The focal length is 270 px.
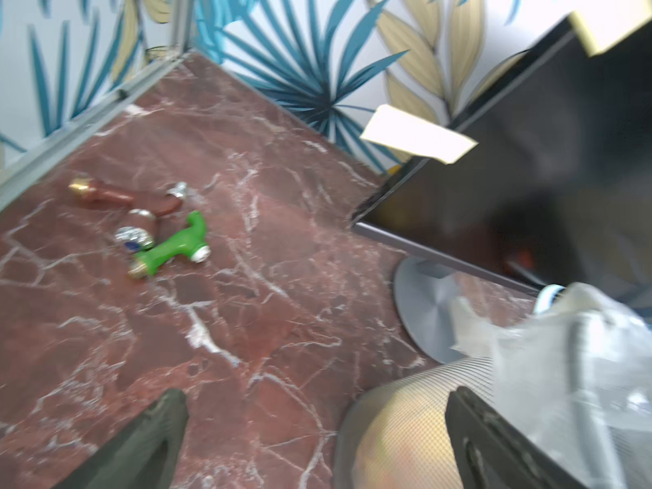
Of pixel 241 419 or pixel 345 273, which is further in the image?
pixel 345 273

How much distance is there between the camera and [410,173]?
20.0cm

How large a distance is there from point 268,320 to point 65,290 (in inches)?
8.39

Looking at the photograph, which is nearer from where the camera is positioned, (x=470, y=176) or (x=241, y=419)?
(x=470, y=176)

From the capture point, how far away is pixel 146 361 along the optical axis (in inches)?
10.70

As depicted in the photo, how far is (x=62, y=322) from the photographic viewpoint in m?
0.251

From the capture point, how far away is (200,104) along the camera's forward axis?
1.523 feet

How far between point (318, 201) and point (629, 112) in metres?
0.398

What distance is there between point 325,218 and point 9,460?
433 millimetres

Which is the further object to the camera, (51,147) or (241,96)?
(241,96)

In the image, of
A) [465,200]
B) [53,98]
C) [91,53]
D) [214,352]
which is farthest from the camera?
[91,53]

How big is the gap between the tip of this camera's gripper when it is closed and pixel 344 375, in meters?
0.310

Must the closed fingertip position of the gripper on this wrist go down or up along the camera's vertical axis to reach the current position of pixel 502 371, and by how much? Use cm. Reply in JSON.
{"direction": "down", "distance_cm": 2.6}

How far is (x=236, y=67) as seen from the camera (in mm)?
568

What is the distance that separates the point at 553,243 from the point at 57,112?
0.616 m

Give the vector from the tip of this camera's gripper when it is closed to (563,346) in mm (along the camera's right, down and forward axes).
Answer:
(150, 9, 80)

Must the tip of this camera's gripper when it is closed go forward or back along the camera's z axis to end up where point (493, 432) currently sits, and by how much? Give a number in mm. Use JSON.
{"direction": "back", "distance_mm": 22}

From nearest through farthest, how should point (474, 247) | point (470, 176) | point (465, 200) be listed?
point (470, 176) → point (465, 200) → point (474, 247)

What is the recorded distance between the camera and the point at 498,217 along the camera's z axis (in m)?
0.243

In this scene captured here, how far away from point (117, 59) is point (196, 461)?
539 millimetres

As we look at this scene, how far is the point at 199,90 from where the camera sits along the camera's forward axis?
47.8 centimetres

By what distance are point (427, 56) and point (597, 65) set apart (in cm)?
43.9

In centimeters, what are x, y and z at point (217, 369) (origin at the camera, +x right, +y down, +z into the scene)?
(-12.2, 13.1, 30.2)

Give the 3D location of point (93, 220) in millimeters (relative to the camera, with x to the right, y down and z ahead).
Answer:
(-264, -26, 301)

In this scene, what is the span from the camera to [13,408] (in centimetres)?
21.3

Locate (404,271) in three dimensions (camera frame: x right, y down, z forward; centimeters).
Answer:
(14.7, 4.7, 52.2)

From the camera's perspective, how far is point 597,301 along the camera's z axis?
0.690 ft
